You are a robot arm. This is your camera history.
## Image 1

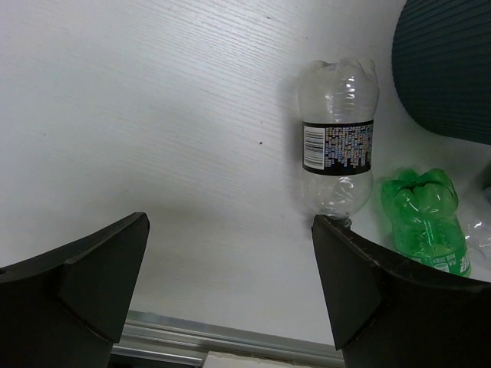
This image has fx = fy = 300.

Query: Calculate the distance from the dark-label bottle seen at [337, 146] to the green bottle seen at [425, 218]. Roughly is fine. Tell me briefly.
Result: Somewhere around 4 in.
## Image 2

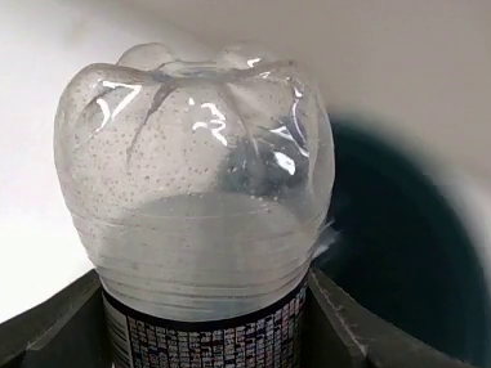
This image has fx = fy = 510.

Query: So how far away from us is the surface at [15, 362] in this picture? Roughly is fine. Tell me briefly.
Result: Roughly 3 in from the viewpoint.
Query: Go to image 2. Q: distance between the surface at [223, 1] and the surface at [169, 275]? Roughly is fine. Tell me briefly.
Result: About 21 in apart.
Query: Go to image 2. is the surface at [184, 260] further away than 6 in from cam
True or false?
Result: false
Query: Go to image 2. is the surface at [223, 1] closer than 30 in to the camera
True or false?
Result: true
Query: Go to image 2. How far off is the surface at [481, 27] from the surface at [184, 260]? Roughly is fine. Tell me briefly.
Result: Straight line: 22 in.
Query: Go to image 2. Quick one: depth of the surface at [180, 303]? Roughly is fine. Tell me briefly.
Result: Around 4 in.
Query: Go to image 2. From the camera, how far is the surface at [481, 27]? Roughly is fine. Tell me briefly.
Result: 22 in.
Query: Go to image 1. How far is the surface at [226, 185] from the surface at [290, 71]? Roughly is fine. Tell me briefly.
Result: Around 5 in, point to point.
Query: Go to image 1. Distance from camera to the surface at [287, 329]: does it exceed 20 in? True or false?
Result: false
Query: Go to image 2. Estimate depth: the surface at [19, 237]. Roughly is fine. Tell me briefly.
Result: The surface at [19, 237] sits about 19 in away.
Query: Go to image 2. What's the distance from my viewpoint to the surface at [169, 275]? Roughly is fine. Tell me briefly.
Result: Somewhere near 4 in.
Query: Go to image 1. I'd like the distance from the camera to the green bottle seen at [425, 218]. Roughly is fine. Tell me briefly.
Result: The green bottle seen at [425, 218] sits about 10 in away.
